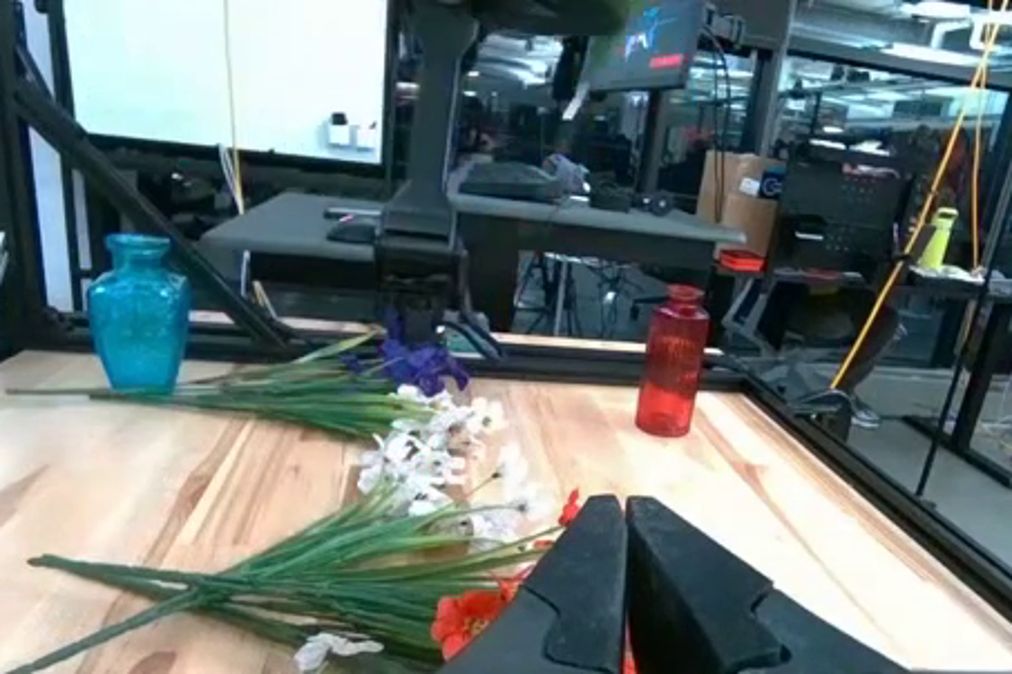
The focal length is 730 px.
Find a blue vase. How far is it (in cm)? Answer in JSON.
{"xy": [139, 293], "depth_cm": 56.2}
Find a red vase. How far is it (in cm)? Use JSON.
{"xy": [680, 320], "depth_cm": 63.0}
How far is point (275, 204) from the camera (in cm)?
127.8
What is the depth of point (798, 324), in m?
2.731
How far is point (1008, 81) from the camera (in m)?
3.526
